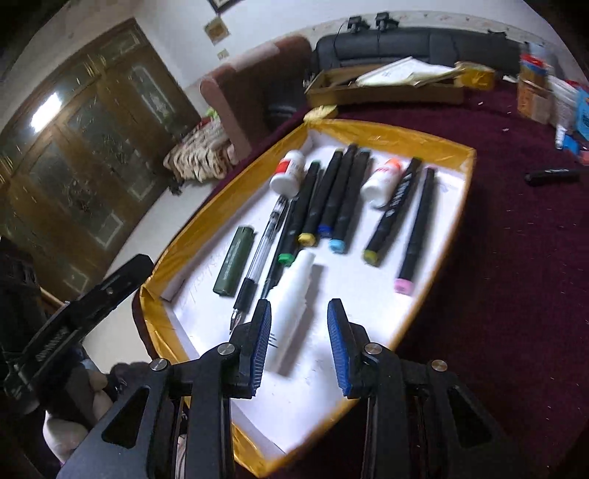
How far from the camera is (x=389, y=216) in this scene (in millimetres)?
175

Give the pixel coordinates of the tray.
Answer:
(456,206)

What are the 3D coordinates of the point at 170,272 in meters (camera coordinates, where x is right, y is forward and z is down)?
(-0.139, 0.225, 0.025)

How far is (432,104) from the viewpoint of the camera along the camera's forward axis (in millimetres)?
281

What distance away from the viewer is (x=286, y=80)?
1.226 m

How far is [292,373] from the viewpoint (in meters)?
0.143

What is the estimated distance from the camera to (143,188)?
232.5cm

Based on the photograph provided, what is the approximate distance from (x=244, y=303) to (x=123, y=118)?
305.7 cm

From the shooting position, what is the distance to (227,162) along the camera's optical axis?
4.913ft

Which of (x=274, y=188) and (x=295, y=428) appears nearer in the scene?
(x=295, y=428)

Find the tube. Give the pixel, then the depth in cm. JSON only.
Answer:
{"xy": [294, 306], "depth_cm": 15.8}

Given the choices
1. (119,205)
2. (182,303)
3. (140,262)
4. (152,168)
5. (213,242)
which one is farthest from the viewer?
(152,168)

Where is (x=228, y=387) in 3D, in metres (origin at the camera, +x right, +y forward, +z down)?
(-0.024, 0.066, 0.048)

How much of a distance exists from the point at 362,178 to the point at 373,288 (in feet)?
0.384

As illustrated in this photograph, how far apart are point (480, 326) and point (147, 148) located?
3.191 m

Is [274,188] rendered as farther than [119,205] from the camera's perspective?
No

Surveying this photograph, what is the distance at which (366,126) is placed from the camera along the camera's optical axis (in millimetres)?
228

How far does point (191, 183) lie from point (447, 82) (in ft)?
8.161

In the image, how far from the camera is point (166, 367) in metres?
0.064
